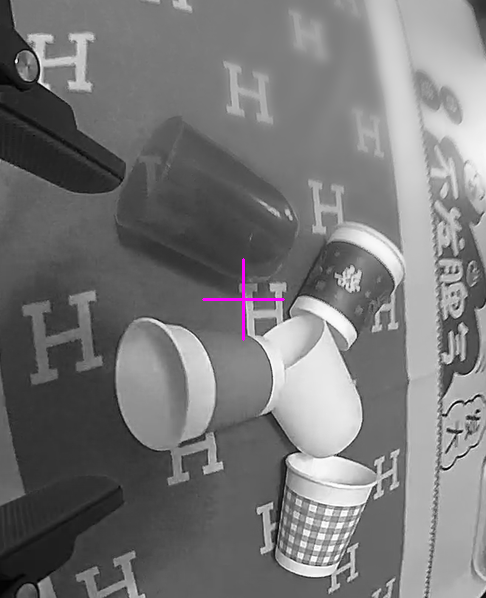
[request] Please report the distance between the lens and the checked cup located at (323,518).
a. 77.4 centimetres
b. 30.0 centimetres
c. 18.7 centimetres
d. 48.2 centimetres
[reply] b
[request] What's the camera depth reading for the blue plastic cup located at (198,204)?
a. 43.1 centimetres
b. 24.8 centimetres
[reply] b
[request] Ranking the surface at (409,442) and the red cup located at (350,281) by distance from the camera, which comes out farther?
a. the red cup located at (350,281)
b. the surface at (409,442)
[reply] b
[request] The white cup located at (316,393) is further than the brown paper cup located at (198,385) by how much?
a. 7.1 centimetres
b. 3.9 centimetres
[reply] a
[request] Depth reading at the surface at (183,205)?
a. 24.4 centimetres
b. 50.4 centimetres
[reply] a
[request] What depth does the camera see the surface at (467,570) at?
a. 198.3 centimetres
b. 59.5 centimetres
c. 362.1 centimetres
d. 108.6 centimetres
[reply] b
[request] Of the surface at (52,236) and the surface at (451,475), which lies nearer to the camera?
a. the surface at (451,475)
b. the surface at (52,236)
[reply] b
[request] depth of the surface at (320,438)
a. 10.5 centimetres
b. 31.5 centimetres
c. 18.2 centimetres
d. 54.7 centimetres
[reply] b
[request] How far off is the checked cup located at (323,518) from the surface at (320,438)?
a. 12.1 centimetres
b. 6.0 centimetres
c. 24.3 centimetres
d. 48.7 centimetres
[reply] b
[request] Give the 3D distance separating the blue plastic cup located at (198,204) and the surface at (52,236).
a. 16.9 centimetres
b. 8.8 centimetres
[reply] b
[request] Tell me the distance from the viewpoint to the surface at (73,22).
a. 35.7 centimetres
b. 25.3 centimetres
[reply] b
